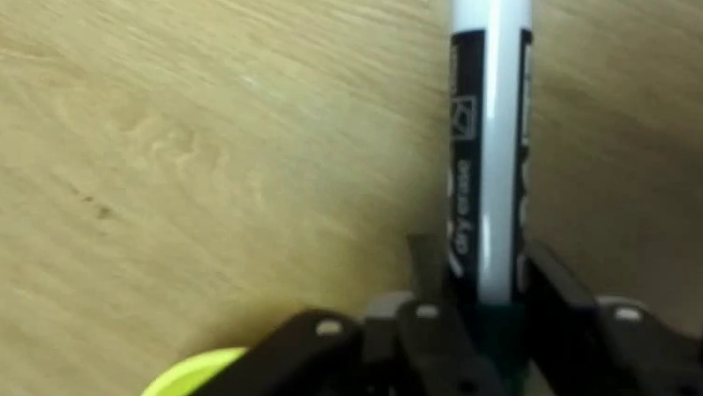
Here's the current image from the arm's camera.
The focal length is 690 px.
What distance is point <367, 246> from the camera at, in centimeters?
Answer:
33.1 cm
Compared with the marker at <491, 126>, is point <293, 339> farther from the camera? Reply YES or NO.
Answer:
NO
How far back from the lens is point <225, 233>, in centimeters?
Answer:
35.2 cm
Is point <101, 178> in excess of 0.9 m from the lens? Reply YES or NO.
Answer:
NO
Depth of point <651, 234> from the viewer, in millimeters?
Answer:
290 mm
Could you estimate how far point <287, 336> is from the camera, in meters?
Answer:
0.116 m
